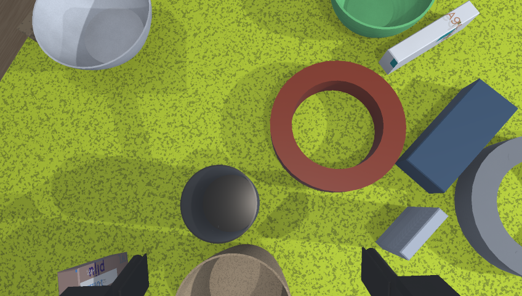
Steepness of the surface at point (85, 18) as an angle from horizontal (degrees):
54
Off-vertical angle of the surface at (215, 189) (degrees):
90
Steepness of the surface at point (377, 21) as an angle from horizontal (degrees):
0
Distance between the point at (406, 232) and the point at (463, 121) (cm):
10.4
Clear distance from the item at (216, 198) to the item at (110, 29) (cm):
12.0
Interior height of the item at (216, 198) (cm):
5.6
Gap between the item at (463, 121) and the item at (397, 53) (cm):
4.7
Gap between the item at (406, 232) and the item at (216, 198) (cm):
10.1
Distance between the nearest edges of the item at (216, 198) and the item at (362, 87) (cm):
3.0
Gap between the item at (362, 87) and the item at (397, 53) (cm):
1.8
